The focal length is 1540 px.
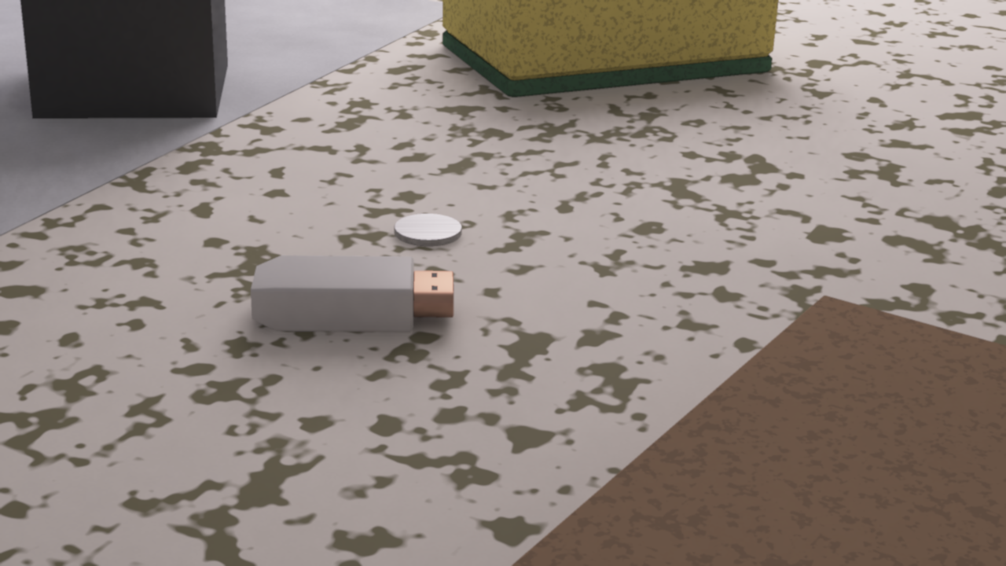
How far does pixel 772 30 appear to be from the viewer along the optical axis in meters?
0.566

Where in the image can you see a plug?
(348,293)

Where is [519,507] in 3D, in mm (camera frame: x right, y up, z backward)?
(3, -44, -304)

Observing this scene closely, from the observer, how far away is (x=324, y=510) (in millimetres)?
301

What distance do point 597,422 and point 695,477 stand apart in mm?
62

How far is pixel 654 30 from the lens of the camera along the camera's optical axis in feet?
1.796

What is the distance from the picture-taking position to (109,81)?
499 mm

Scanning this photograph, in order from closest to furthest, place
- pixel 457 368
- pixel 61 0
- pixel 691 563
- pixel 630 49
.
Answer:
pixel 691 563, pixel 457 368, pixel 61 0, pixel 630 49

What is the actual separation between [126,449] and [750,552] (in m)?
0.136

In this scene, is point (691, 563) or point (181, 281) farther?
point (181, 281)

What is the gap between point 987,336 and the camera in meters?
0.379

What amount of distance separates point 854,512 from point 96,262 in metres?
0.220

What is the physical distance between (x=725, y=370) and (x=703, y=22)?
0.227 meters

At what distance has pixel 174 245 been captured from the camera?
0.414 meters

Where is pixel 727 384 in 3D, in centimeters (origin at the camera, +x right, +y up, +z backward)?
(4.5, -2.0, -30.7)

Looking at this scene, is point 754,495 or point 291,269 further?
point 291,269

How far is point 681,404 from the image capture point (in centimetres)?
34.4

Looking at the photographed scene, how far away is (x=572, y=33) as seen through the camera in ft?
1.757
